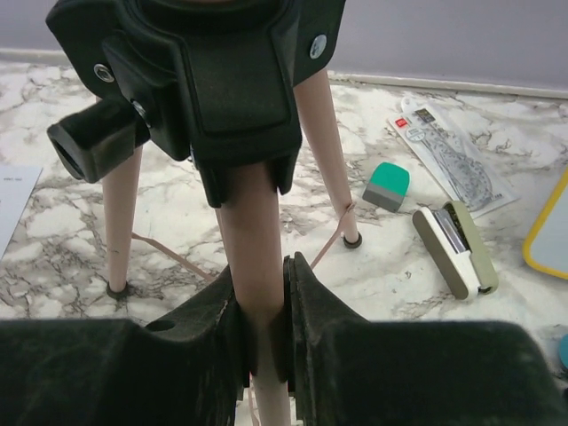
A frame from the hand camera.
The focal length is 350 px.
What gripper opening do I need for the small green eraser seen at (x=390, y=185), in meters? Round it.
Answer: 0.04 m
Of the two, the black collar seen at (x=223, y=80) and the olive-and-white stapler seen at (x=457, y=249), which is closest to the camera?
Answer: the black collar
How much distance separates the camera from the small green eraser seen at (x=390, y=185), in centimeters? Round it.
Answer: 39 cm
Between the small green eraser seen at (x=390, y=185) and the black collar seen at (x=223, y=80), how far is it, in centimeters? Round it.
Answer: 36 cm
